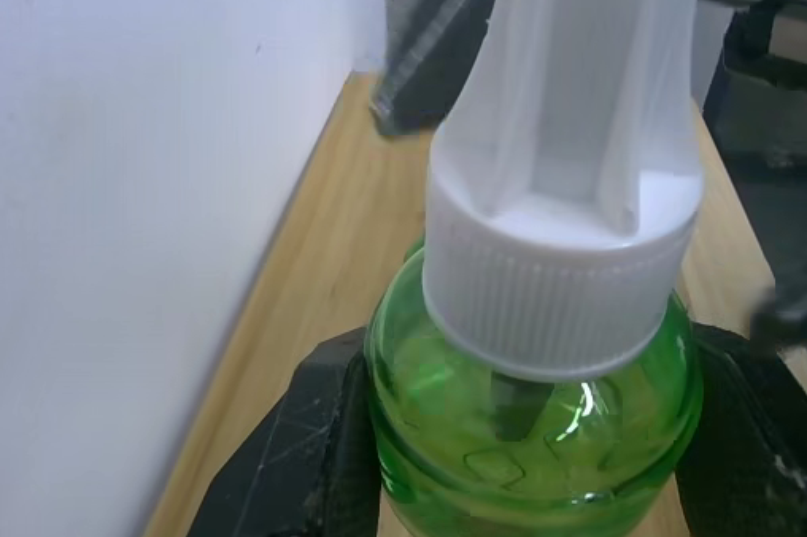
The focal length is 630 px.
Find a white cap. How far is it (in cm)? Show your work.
Position in the image: (567, 177)
Edges: (434, 141), (696, 144)
Size in pixels = √((696 - 434)² + (144 - 141)²) = 262 px
Actual size ≈ 2.4 cm
Depth = focal length × actual size / size in pixels = 630 × 2.4 / 262 = 5.8 cm
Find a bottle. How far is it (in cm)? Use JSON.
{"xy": [536, 397], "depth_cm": 6.4}
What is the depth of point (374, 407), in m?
0.075
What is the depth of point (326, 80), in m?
0.456
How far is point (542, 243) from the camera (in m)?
0.055
